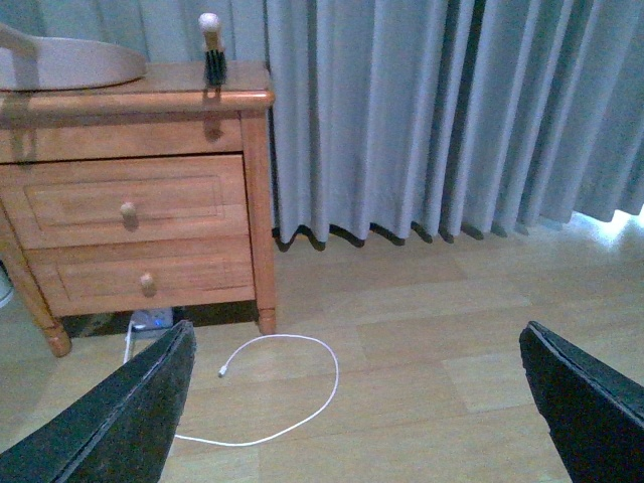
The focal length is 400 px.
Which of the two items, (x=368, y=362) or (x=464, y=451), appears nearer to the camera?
(x=464, y=451)

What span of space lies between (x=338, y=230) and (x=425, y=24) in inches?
24.45

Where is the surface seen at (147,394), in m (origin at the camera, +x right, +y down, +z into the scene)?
(-0.034, 0.029, 0.078)

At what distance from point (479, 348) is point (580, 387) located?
0.877 metres

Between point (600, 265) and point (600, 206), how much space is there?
17.0 centimetres

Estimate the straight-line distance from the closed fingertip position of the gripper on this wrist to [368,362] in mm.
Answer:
778

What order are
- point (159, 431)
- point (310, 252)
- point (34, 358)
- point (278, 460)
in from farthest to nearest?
point (310, 252)
point (34, 358)
point (278, 460)
point (159, 431)

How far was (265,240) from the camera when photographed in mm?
736

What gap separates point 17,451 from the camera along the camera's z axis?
2.44 inches

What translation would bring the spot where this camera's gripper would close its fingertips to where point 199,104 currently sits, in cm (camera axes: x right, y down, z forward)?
(-18.7, -23.1, 48.4)

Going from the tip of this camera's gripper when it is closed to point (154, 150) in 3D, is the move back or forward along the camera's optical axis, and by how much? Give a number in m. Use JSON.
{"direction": "forward", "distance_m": 0.523}

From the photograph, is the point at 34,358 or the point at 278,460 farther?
the point at 34,358

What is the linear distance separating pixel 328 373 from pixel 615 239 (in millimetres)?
1065

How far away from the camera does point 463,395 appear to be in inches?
30.31

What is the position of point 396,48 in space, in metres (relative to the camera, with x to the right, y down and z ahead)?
(0.167, -0.440, 0.887)

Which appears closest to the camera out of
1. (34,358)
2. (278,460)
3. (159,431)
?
(159,431)

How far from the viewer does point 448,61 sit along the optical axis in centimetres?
89.7

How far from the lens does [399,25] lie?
2.854ft

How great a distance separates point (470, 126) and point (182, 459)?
0.916 m

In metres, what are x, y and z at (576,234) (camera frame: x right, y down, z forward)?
(0.818, -0.037, 1.280)

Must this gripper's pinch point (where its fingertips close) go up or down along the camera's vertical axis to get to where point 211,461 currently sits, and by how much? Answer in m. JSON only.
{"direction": "down", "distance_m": 0.326}

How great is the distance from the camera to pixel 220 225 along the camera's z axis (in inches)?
28.10

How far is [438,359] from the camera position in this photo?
2.795 feet

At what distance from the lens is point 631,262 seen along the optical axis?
1172 millimetres

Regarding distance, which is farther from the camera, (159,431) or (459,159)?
(459,159)

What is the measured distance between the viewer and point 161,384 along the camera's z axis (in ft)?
0.274

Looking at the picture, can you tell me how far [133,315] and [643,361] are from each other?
1.102 m
